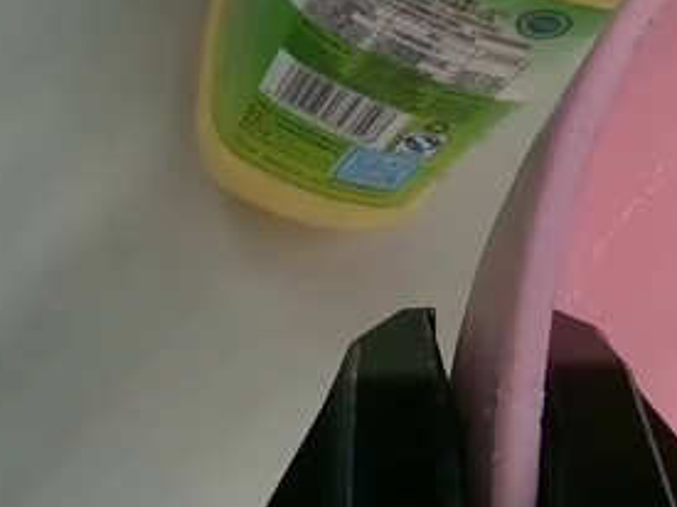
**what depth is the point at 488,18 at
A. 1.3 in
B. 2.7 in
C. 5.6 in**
C

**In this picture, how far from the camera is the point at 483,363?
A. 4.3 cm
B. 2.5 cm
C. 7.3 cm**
C

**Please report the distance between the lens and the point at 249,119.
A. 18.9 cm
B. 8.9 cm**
A

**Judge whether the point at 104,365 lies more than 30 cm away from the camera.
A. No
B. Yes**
A

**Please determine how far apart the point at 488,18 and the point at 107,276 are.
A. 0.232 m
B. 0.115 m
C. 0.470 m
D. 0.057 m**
B

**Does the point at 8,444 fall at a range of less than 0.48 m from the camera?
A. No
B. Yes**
B

